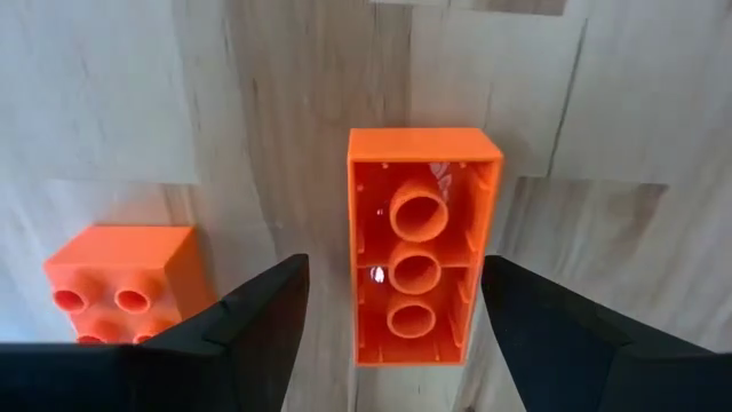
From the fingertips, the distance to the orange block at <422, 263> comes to 1.9 centimeters.
